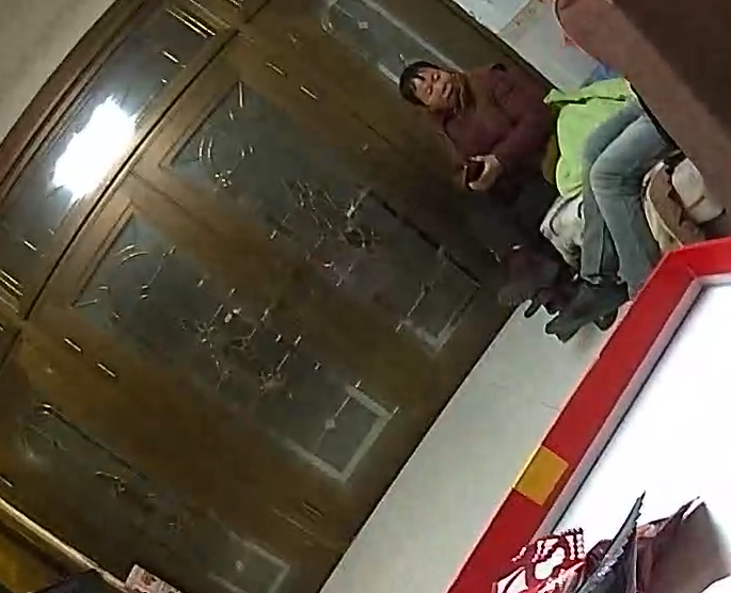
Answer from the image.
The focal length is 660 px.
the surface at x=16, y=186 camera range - 291 centimeters.
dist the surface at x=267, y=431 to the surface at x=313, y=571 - 72 centimeters.
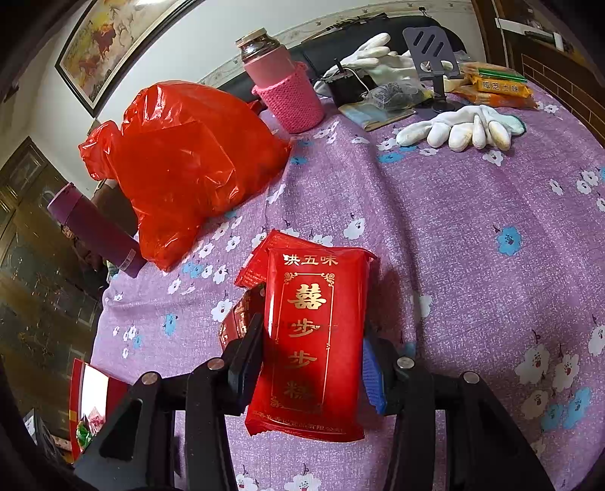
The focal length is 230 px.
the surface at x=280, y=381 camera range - 10 centimeters.
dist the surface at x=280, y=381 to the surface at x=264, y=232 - 16 centimeters.
